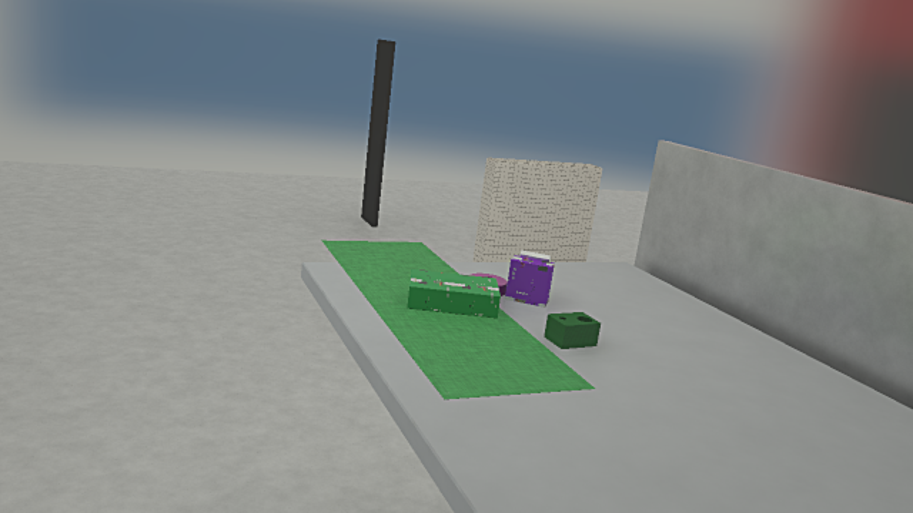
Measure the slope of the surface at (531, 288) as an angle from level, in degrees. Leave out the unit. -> 90
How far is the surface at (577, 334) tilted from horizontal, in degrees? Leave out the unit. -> 90
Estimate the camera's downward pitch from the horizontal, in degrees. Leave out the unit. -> 16
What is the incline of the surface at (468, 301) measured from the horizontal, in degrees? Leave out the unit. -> 89
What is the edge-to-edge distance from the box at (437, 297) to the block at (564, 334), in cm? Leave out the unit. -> 8.3
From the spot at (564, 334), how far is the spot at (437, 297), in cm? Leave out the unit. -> 19.9
